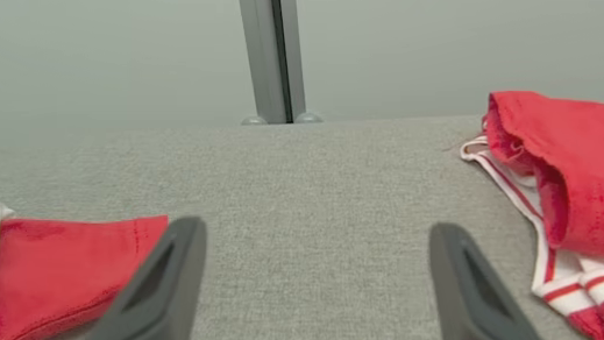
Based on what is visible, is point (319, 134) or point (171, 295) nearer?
point (171, 295)

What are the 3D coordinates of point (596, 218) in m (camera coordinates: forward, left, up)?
(0.226, -0.121, -0.020)

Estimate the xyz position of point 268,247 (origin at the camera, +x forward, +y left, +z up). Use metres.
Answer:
(0.280, 0.017, -0.038)

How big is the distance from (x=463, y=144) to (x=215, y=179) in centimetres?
15.5

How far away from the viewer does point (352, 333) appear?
0.225m

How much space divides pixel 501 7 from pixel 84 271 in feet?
1.786

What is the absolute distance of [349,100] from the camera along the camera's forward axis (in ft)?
2.335

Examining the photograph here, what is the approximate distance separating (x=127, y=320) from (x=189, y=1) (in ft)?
2.087

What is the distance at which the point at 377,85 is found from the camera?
0.698 meters

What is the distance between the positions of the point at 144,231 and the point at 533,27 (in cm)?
53.2

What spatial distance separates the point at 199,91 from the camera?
0.726 meters

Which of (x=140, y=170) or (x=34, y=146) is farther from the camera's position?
(x=34, y=146)

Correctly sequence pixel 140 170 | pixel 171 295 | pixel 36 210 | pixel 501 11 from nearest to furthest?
pixel 171 295 < pixel 36 210 < pixel 140 170 < pixel 501 11

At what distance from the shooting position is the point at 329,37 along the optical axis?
676 millimetres

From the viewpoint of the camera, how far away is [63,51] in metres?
0.720

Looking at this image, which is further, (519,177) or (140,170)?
(140,170)

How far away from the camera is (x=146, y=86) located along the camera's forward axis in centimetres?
73.1

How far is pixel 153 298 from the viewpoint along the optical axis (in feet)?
0.280

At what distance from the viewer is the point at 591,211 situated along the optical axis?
227mm

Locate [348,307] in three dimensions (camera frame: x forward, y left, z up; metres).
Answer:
(0.237, -0.020, -0.058)

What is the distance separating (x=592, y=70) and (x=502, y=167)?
1.358 ft

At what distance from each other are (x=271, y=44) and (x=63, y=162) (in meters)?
0.350

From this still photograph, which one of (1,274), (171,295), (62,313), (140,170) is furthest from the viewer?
(140,170)
